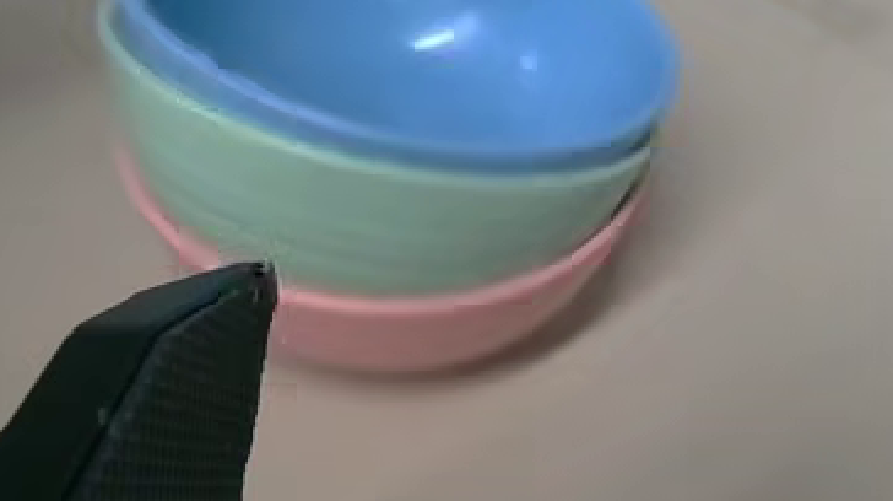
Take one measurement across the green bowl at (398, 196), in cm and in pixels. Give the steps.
Real span ≈ 10.4 cm
Opposite edges: (120, 124), (578, 244)
Span in the image = √((578 - 120)² + (244 - 124)²) = 473 px
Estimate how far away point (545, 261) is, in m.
0.22
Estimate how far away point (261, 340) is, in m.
0.10
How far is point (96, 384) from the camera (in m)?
0.07
